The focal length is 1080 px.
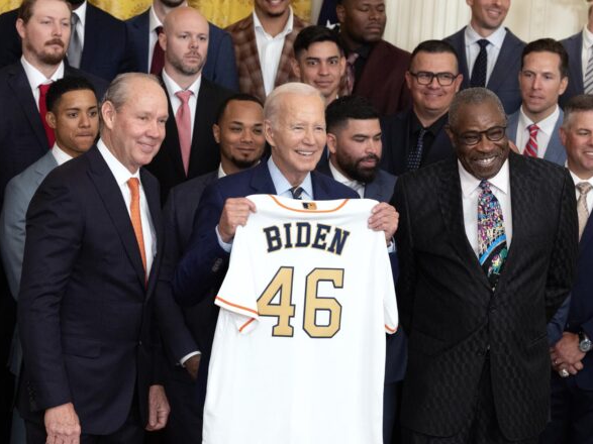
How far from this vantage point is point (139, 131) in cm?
357

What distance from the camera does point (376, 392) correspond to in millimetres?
3660

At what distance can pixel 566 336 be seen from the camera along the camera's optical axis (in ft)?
15.2

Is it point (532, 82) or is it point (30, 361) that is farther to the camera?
point (532, 82)

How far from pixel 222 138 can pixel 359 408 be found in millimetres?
1742

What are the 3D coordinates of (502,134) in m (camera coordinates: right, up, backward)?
(0.73, 0.31, -3.85)

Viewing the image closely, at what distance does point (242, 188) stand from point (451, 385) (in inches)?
39.8

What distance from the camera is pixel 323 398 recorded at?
11.9ft

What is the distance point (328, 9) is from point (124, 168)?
3.73m

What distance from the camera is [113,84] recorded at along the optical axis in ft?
12.0

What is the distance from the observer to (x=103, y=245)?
3501mm

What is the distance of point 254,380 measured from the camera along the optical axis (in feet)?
11.8

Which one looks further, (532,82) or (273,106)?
(532,82)

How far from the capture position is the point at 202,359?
3.79 meters

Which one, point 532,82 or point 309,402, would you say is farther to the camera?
point 532,82

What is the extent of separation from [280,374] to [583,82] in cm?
336

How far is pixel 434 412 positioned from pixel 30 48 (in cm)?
270

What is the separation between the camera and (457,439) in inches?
150

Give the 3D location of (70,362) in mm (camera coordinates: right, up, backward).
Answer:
(-741, -461, -3525)

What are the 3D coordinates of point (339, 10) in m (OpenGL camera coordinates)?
(0.26, 1.25, -6.41)

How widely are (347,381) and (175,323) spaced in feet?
2.81
